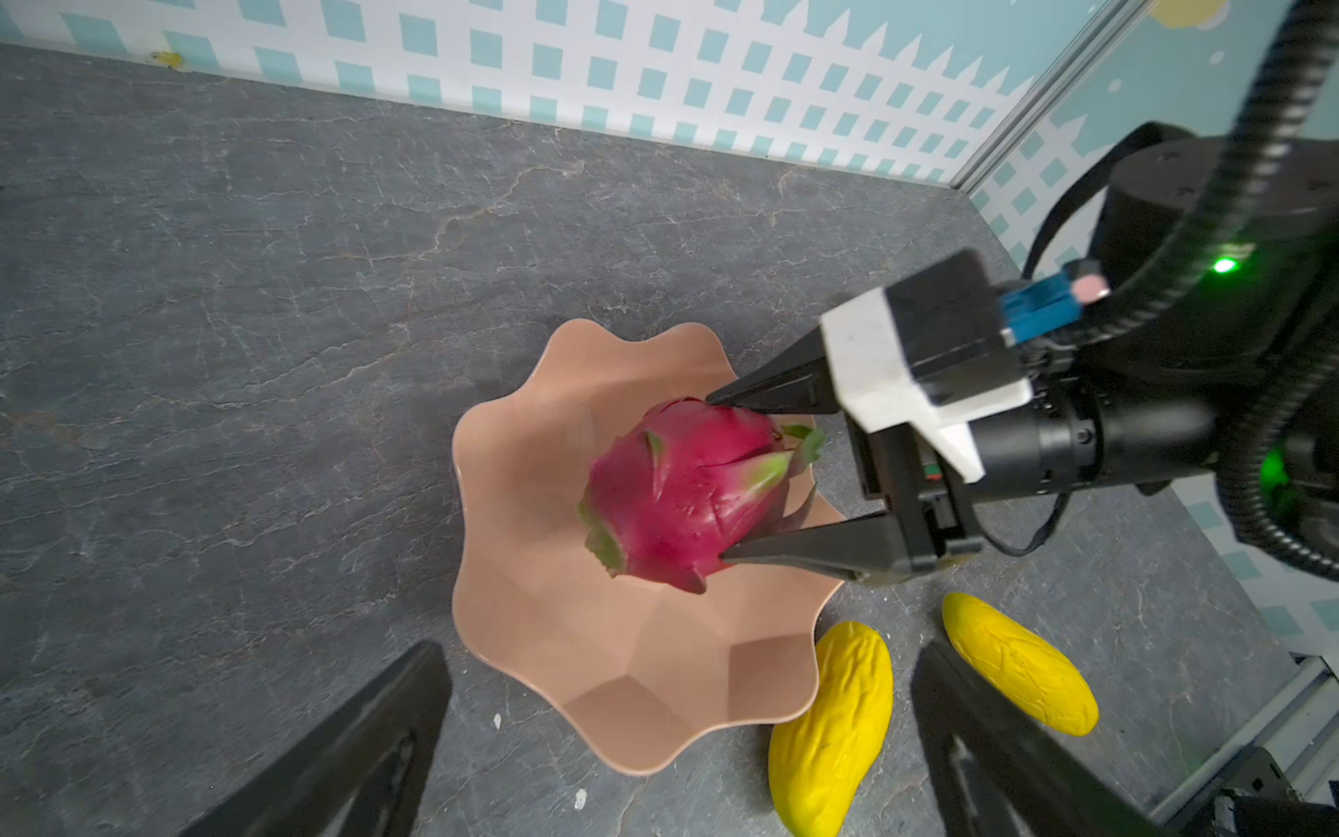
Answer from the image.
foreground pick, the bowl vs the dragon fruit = dragon fruit
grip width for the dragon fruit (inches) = 3.7
